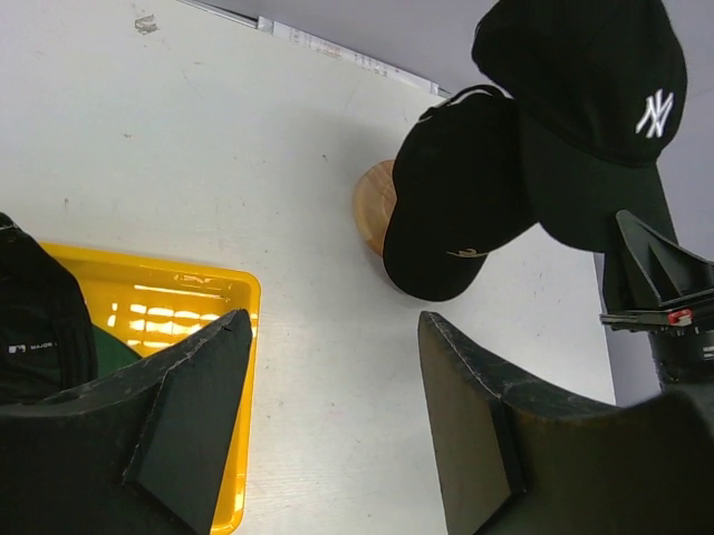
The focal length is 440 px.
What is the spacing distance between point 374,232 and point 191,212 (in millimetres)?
235

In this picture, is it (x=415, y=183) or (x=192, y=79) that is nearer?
(x=415, y=183)

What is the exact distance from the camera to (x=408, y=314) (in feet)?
2.03

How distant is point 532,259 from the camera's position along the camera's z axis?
0.78 metres

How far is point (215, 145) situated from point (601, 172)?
0.42m

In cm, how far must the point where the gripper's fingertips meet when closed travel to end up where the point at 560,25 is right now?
32.7

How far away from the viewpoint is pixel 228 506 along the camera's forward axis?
1.328 feet

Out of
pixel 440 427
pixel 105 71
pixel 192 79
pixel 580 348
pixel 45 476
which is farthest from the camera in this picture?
pixel 580 348

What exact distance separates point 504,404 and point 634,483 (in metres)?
0.03

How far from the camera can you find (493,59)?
0.38m

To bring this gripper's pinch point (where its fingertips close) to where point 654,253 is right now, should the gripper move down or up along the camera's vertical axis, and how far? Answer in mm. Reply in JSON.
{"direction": "up", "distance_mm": 31}

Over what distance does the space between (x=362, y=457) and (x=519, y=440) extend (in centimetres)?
51.9

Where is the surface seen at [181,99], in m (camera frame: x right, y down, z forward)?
(-0.203, -0.208, 0.527)

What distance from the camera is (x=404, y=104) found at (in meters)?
0.71

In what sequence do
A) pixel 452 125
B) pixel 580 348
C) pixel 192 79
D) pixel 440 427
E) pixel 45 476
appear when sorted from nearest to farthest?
pixel 45 476, pixel 440 427, pixel 452 125, pixel 192 79, pixel 580 348

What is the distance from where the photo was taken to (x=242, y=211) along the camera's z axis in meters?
0.53

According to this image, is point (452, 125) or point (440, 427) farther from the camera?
point (452, 125)

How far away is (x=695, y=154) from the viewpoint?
779 mm

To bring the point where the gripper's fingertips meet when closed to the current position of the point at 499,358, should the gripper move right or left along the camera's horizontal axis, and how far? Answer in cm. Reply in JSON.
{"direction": "right", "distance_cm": 4.0}

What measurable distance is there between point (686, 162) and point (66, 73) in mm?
978

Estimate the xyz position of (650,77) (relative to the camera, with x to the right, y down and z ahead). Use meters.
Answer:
(0.229, -0.147, 0.328)

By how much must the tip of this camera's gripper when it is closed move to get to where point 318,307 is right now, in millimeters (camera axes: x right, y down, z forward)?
(-33, 28, 405)

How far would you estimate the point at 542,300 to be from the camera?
762mm

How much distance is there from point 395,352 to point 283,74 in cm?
41.5

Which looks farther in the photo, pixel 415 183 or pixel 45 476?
pixel 415 183

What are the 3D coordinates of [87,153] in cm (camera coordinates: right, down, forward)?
(-27.9, -12.7, 46.4)

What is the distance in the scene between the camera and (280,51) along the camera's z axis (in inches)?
24.15
